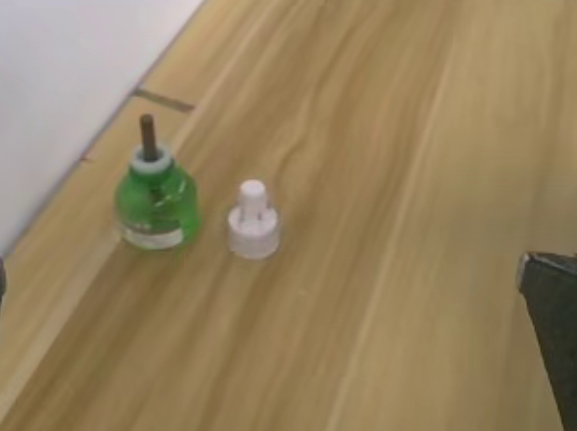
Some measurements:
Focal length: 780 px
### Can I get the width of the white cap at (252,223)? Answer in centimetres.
2.6 centimetres

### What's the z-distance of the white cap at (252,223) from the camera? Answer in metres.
0.411 metres

